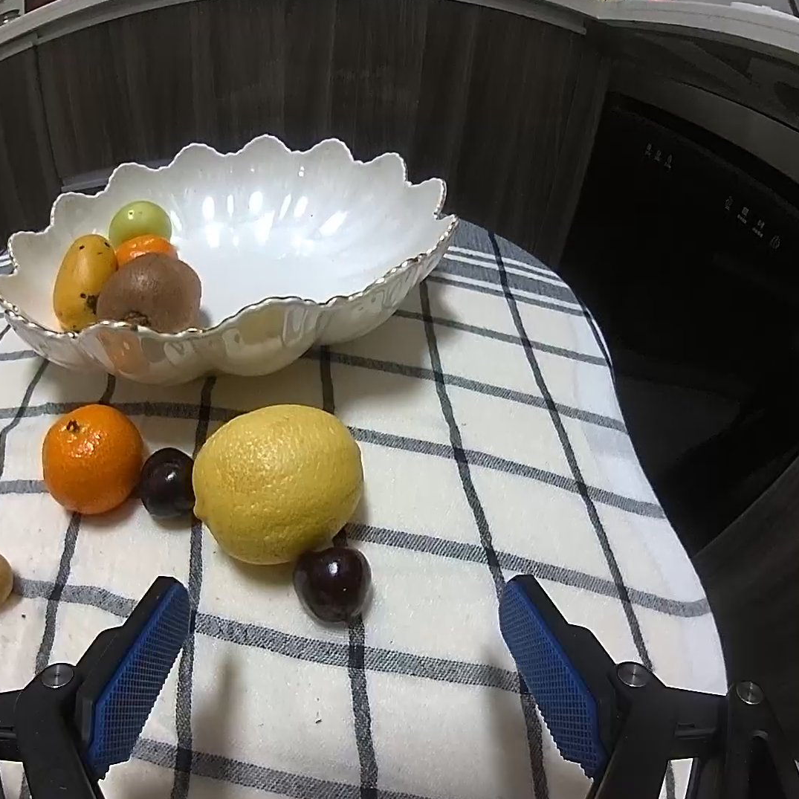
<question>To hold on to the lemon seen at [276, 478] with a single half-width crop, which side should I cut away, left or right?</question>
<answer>right</answer>
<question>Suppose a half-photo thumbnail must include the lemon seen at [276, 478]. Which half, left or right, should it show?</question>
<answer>left</answer>
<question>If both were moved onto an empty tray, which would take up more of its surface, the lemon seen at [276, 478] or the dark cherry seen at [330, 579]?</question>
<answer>the lemon</answer>
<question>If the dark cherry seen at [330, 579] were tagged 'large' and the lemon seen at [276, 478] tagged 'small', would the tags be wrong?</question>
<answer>yes</answer>
